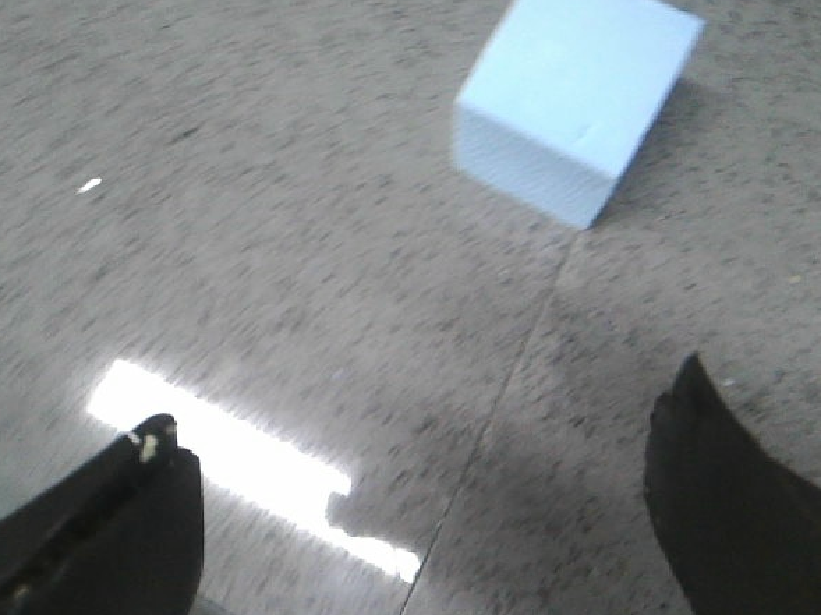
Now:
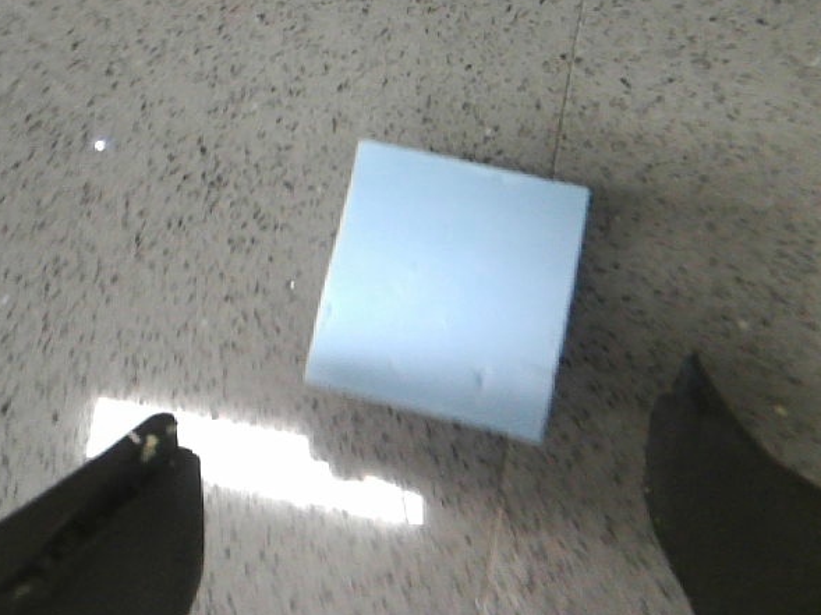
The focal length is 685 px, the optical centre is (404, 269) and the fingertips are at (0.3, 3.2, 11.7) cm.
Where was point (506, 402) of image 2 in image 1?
[598, 148]
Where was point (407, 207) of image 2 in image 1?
[567, 5]
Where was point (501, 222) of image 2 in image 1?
[631, 29]
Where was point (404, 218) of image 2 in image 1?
[563, 12]
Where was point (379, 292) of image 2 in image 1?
[528, 55]
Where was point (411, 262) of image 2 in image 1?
[556, 39]
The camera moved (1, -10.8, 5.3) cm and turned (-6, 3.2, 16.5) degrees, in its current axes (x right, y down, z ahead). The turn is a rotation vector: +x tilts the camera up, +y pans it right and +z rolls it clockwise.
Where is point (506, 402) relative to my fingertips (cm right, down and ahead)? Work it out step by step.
In image 1: (598, 148)
Lens distortion: small
With the camera's turn undone = (598, 148) rotated by (6, -3.2, -16.5) degrees = (510, 29)
Shift in y = 29 - 402 = -373 px
Pixels from centre = 29 - 269 = -240 px
Depth = (focal length * move down - pixels from centre * move ahead) / shift = (685 * (-10.8) - (-240) * 5.3) / (-373) = (-7398 - (-1272)) / (-373) = -6126 / (-373) = 16.4 cm
Right of the camera = (x - centre x) * depth / focal length = (506 - 404) * 16.4 / 685 = 2.4 cm
Down from the camera = (y - centre y) * depth / focal length = (402 - 269) * 16.4 / 685 = 3.2 cm
Offset = (right, down, depth) - fingertips = (2.4, 3.2, 16.4) - (0.3, 3.2, 11.7) = (2.1, 0.0, 4.7) cm
Would closing now pinch that exact spot? no
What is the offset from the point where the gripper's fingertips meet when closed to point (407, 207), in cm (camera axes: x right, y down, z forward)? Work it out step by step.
In image 1: (567, 5)
Lens distortion: small
With the camera's turn undone = (567, 5) rotated by (6, -3.2, -16.5) degrees = (440, -110)
Shift in y = -110 - 207 = -317 px
Pixels from centre = -110 - 269 = -379 px
Depth = (focal length * move down - pixels from centre * move ahead) / shift = (685 * (-10.8) - (-379) * 5.3) / (-317) = (-7398 - (-2008.7)) / (-317) = -5389.3 / (-317) = 17.0 cm
Right of the camera = (x - centre x) * depth / focal length = (407 - 404) * 17.0 / 685 = 0.1 cm
Down from the camera = (y - centre y) * depth / focal length = (207 - 269) * 17.0 / 685 = -1.5 cm
Offset = (right, down, depth) - fingertips = (0.1, -1.5, 17.0) - (0.3, 3.2, 11.7) = (-0.2, -4.7, 5.3) cm
Would closing now pinch that exact spot? no
